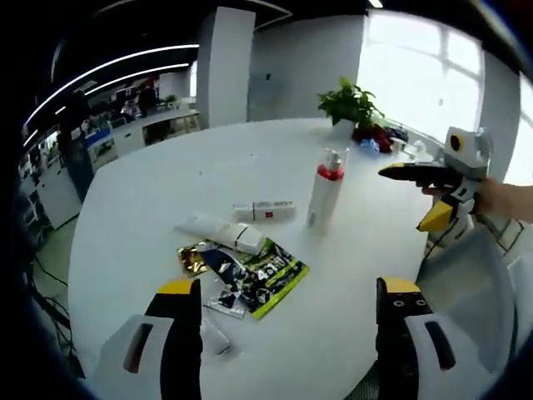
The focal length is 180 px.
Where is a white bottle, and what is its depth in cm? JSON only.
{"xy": [328, 178], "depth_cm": 26.1}
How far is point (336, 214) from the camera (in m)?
0.386
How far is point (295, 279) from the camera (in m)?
0.249
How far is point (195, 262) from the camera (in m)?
0.248
